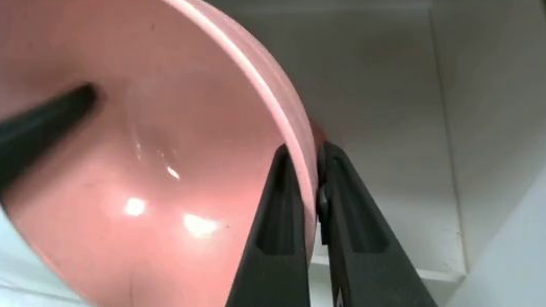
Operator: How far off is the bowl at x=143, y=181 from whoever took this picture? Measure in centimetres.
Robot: 17.5 centimetres from the camera.
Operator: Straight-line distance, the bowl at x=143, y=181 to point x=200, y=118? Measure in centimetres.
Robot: Close to 4.7 centimetres.
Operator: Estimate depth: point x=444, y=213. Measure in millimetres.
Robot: 320 millimetres.
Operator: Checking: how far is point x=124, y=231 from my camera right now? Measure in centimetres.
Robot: 17.0 centimetres or so.
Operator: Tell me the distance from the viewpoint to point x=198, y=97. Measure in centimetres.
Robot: Around 15.4 centimetres.
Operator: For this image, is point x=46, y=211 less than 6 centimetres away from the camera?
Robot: No.
